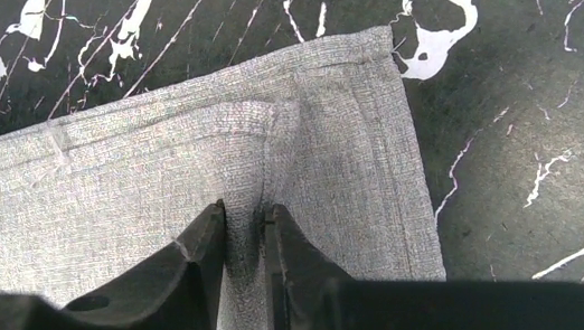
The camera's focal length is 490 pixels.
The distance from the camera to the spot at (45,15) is 19.3 cm.
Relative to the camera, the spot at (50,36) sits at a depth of 19.3 cm.
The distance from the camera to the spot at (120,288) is 8.1 cm.
